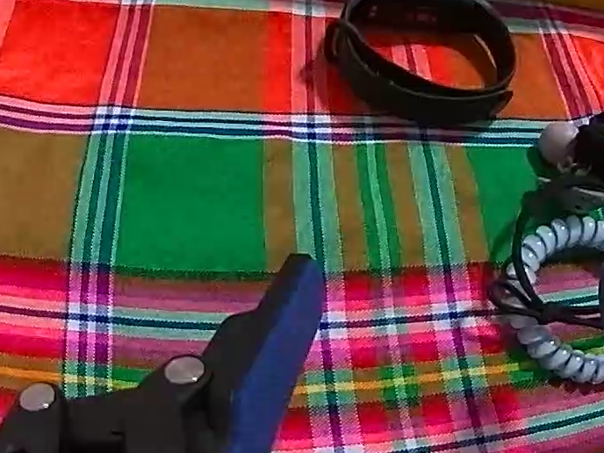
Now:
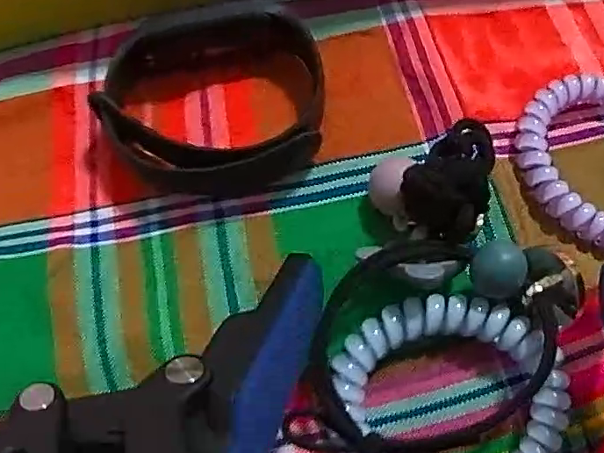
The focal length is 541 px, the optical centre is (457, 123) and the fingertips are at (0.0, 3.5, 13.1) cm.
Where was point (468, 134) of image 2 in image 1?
out of view
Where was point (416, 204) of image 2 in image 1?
[586, 149]
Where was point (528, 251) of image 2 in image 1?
out of view
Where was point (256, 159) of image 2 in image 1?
[473, 99]
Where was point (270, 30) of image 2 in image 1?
[472, 13]
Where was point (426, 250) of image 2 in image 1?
[587, 182]
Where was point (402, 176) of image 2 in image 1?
[576, 130]
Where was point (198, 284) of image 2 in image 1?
[408, 187]
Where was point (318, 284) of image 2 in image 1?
[504, 200]
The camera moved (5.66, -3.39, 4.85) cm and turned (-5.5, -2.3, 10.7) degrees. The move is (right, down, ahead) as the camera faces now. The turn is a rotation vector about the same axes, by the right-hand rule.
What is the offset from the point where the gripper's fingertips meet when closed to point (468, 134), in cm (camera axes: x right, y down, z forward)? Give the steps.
Match in image 1: out of view, so can't triangulate
Depth ≈ 12.8 cm
Right of the camera = (x - centre x) * depth / focal length = (468 - 457) * 12.8 / 541 = 0.3 cm
Down from the camera = (y - centre y) * depth / focal length = (134 - 123) * 12.8 / 541 = 0.3 cm
Offset = (right, down, depth) - fingertips = (0.3, 0.3, 12.8) - (0.0, 3.5, 13.1) = (0.3, -3.2, -0.3) cm
Between the fingers? no
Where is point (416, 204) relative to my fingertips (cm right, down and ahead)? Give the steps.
Match in image 1: (586, 149)
Lens distortion: small
Corrected for the turn = (586, 149) rotated by (5.5, 2.3, -10.7) degrees = (607, 71)
Shift in x = 607 - 416 = 191 px
Pixels from centre = 607 - 457 = 150 px
Depth = (focal length * move right - pixels from centre * move ahead) / shift = (541 * 5.66 - 150 * 4.85) / 191 = (3062.06 - 727.5) / 191 = 2334.56 / 191 = 12.2 cm
Right of the camera = (x - centre x) * depth / focal length = (416 - 457) * 12.2 / 541 = -0.9 cm
Down from the camera = (y - centre y) * depth / focal length = (204 - 123) * 12.2 / 541 = 1.8 cm
Offset = (right, down, depth) - fingertips = (-0.9, 1.8, 12.2) - (0.0, 3.5, 13.1) = (-0.9, -1.7, -0.9) cm
Between the fingers? maybe
